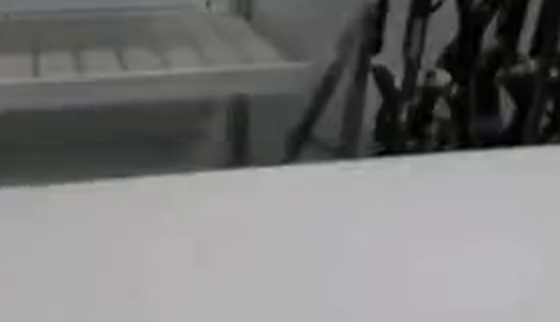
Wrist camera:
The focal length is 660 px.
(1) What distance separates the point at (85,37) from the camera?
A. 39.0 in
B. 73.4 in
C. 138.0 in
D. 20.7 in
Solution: A.
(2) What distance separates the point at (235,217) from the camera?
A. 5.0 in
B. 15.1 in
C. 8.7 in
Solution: B.
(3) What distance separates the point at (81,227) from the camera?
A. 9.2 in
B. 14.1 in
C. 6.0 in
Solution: B.
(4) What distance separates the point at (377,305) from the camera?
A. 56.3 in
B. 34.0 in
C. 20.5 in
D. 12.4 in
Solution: D.
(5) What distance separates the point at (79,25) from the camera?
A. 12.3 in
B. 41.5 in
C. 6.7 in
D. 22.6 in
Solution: B.
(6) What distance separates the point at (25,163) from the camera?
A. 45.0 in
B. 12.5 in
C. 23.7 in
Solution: A.
